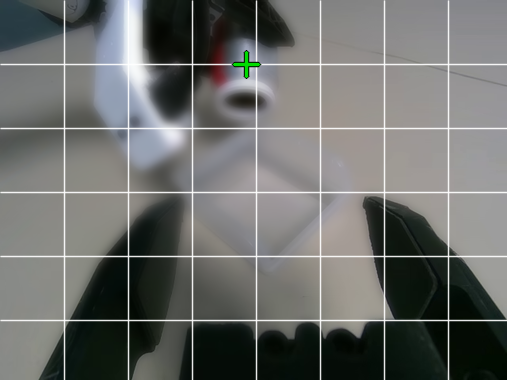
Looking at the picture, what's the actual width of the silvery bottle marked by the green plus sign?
0.051 metres
